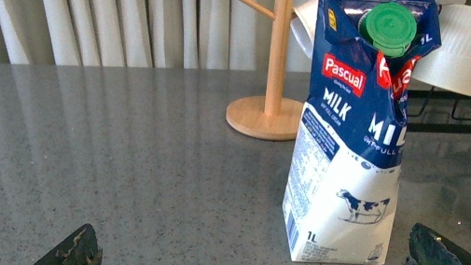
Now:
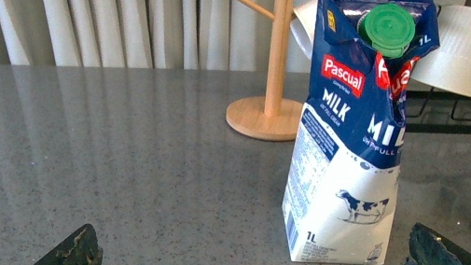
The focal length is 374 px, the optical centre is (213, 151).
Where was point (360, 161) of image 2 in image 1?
[361, 161]
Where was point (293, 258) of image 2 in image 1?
[293, 258]
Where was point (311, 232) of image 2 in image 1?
[311, 232]
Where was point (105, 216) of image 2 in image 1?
[105, 216]
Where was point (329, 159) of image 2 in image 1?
[330, 158]
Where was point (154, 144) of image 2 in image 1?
[154, 143]
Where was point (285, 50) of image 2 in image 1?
[286, 49]
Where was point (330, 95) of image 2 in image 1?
[331, 94]
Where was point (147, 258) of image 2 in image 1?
[147, 258]
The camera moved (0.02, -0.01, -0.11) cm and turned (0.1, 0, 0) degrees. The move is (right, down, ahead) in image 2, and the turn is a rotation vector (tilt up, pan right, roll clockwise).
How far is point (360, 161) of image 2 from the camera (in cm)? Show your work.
In image 1: (361, 161)
Lens distortion: small
Corrected for the turn = (361, 161) rotated by (-0.1, 0, 0) degrees = (361, 162)
Parallax in x = 361 - 360 = 1 px, too small to triangulate
Depth by eye ≈ 22.7 cm
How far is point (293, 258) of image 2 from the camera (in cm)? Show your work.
In image 1: (293, 258)
Lens distortion: small
Corrected for the turn = (293, 258) rotated by (-0.1, 0, 0) degrees = (293, 259)
Parallax in y = 259 - 258 = 1 px, too small to triangulate
Depth by eye ≈ 29.8 cm
